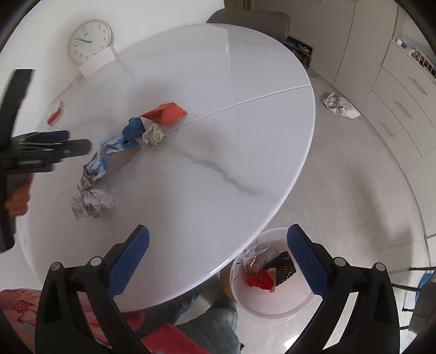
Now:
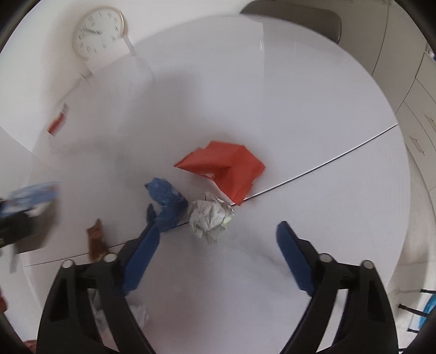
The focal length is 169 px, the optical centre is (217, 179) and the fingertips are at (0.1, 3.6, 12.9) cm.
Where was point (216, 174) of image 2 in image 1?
[158, 116]
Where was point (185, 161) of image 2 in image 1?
[143, 112]
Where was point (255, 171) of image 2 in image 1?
[180, 114]
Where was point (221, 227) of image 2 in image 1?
[158, 139]
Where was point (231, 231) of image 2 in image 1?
[165, 142]
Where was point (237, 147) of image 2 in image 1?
[170, 103]
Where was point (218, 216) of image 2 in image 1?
[156, 131]
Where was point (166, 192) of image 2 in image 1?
[134, 125]
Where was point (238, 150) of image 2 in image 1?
[170, 104]
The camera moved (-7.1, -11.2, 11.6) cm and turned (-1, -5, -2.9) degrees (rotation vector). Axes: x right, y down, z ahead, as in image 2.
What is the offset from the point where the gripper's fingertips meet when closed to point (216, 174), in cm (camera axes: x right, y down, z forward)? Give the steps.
In image 1: (158, 116)
Lens distortion: too large to triangulate
Depth by eye ≈ 15.1 cm
Right of the camera = (x - centre x) × depth / focal length = (216 - 217) × 15.1 / 169 = -0.1 cm
Down from the camera = (y - centre y) × depth / focal length = (174 - 179) × 15.1 / 169 = -0.4 cm
Offset = (right, down, depth) - fingertips = (-0.1, -0.4, 15.1) - (0.1, 3.6, 12.9) = (-0.2, -4.0, 2.2) cm
Between the fingers? no
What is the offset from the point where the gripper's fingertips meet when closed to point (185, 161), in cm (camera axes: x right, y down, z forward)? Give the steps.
In image 1: (143, 112)
Lens distortion: too large to triangulate
Depth by eye ≈ 15.6 cm
Right of the camera = (x - centre x) × depth / focal length = (185 - 217) × 15.6 / 169 = -3.0 cm
Down from the camera = (y - centre y) × depth / focal length = (161 - 179) × 15.6 / 169 = -1.7 cm
Offset = (right, down, depth) - fingertips = (-3.0, -1.7, 15.6) - (0.1, 3.6, 12.9) = (-3.1, -5.3, 2.7) cm
Between the fingers? no
